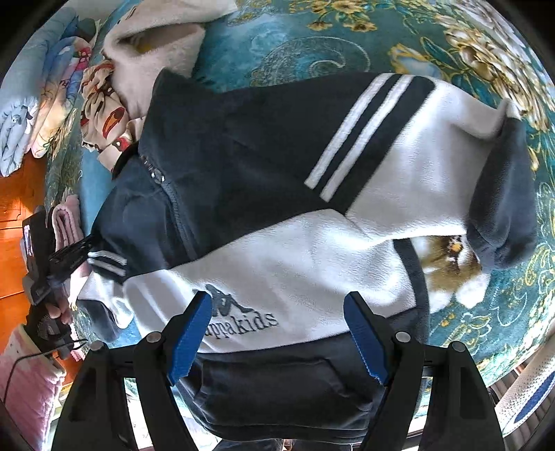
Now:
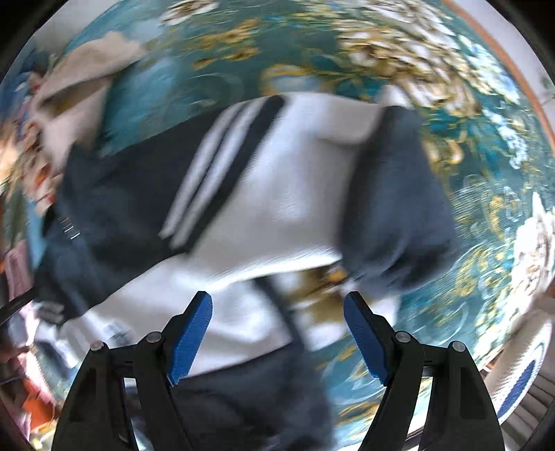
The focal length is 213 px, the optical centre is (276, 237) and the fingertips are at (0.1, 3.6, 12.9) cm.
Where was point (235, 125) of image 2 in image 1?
[387, 94]
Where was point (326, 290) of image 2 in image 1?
[448, 258]
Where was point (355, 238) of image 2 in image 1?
[488, 216]
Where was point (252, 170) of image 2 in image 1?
[404, 140]
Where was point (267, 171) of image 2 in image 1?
[415, 144]
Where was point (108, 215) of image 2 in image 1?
[225, 159]
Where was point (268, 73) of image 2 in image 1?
[394, 51]
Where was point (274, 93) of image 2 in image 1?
[408, 72]
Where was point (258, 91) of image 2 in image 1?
[390, 65]
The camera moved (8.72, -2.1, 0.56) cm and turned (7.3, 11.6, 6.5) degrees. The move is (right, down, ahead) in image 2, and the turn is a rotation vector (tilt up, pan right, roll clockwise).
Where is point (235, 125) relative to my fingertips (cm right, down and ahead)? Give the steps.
Same point in image 1: (387, 94)
Lens distortion: too large to triangulate
Depth ≈ 16.0 cm
Right of the camera ≈ -3.5 cm
Down from the camera ≈ -9.5 cm
Offset = (right, down, depth) - fingertips = (-3.5, -9.5, 16.0) - (0.1, 3.6, 12.9) = (-3.6, -13.1, 3.1) cm
Between the fingers? no
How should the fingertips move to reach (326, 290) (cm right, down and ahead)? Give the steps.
Same point in image 1: (448, 258)
Lens distortion: too large to triangulate
Depth ≈ 17.9 cm
Right of the camera ≈ 4.4 cm
Down from the camera ≈ 4.6 cm
Offset = (right, down, depth) - fingertips = (4.4, 4.6, 17.9) - (0.1, 3.6, 12.9) = (4.3, 1.0, 5.0) cm
Between the fingers? no
